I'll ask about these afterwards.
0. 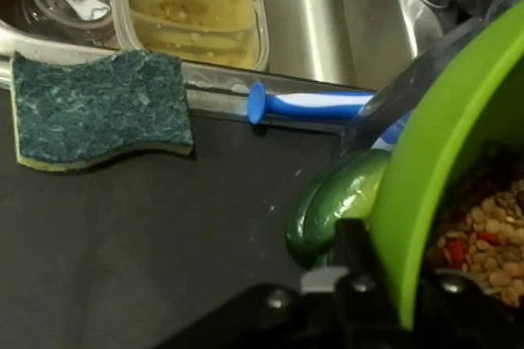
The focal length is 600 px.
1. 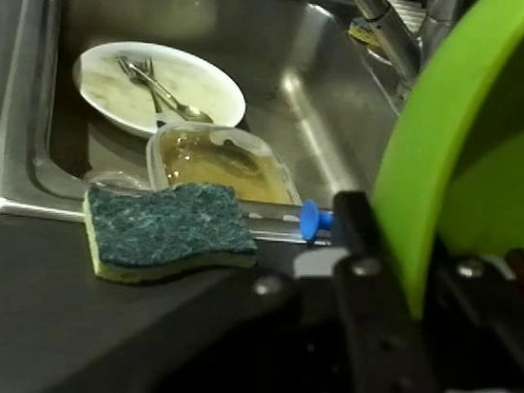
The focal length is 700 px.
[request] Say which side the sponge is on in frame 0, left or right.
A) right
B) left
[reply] B
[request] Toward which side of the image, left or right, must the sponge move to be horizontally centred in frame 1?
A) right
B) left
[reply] A
